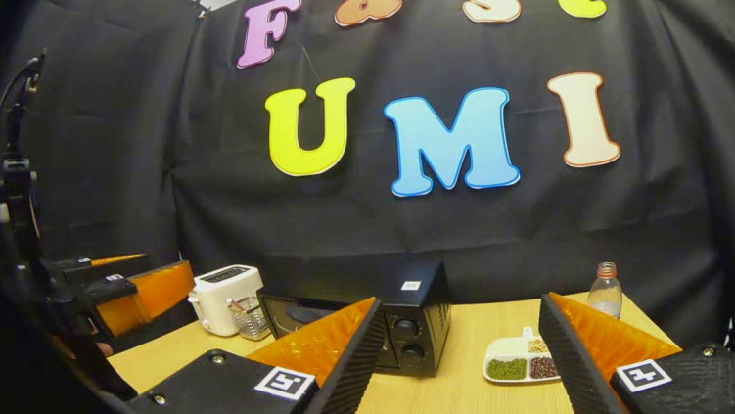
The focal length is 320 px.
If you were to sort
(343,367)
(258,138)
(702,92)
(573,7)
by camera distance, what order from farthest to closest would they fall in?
(258,138) → (573,7) → (702,92) → (343,367)

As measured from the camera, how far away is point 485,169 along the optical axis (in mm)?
722

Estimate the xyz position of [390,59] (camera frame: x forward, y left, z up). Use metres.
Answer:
(0.802, -0.043, 0.471)

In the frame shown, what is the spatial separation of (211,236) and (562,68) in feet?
4.305

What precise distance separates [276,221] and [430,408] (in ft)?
2.454

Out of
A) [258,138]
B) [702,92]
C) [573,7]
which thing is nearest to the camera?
[702,92]

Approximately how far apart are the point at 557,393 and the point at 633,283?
48.9 centimetres

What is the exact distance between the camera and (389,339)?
482 millimetres

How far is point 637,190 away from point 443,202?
0.514 metres

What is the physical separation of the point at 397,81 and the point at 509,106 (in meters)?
0.315

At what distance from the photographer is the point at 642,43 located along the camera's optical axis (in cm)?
51.4

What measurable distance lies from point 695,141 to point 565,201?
1.484 ft

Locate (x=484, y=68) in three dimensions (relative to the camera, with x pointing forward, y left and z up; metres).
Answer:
(0.706, -0.293, 0.415)

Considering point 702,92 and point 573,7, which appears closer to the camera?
point 702,92

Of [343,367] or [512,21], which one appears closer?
[343,367]

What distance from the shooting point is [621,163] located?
0.584 m

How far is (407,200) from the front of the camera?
807mm

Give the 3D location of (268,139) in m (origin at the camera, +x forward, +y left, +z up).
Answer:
(0.961, 0.328, 0.230)

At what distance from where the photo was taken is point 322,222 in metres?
0.909

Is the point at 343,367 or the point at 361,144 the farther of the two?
the point at 361,144

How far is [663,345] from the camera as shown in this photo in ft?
0.204

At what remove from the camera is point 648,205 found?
1.828 ft

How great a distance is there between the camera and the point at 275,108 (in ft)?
3.111
